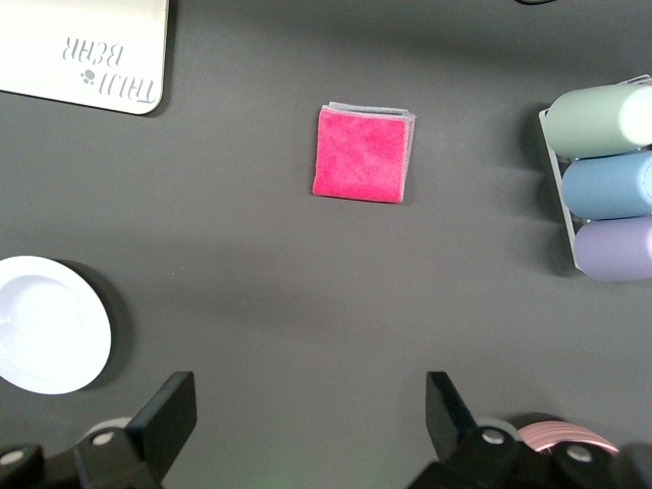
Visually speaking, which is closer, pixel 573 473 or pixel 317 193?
pixel 573 473

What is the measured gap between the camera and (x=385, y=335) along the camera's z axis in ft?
1.92

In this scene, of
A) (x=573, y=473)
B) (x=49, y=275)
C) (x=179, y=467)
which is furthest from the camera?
(x=179, y=467)

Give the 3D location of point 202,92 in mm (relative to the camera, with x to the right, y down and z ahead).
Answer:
(-171, -207, 530)

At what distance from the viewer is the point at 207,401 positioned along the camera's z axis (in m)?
0.63

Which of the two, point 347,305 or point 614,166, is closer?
point 614,166

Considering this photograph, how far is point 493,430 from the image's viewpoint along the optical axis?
0.11 metres

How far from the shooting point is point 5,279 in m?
0.58

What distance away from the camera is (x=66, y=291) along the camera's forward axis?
593mm

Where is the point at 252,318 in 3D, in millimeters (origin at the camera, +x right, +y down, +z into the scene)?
(-116, 109, 594)

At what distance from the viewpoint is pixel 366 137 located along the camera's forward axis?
0.51 m

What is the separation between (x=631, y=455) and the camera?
0.371 ft

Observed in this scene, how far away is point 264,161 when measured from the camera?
543 millimetres

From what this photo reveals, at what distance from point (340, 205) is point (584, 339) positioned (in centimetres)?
40.2

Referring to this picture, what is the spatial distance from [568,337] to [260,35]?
0.60 meters

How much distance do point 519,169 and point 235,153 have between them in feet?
1.26

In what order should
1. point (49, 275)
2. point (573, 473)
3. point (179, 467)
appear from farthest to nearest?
1. point (179, 467)
2. point (49, 275)
3. point (573, 473)

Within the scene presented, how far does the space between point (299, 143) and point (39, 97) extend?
1.225 feet

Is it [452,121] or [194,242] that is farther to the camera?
[194,242]

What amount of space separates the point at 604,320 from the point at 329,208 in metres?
0.42

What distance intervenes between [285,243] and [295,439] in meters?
0.32

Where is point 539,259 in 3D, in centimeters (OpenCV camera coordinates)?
(29.2, 1.9, 54.5)

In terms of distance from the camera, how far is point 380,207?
1.786ft
